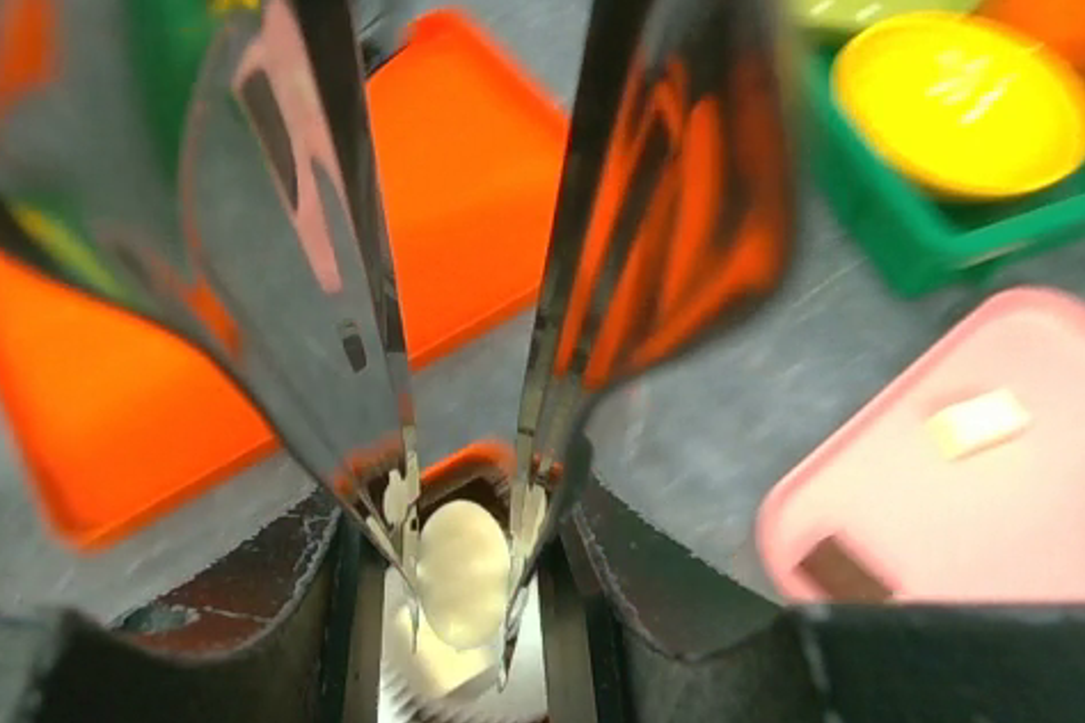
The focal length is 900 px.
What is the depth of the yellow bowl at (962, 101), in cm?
45.0
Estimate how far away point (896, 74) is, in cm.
47.5
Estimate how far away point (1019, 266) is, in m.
0.46
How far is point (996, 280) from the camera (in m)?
0.46
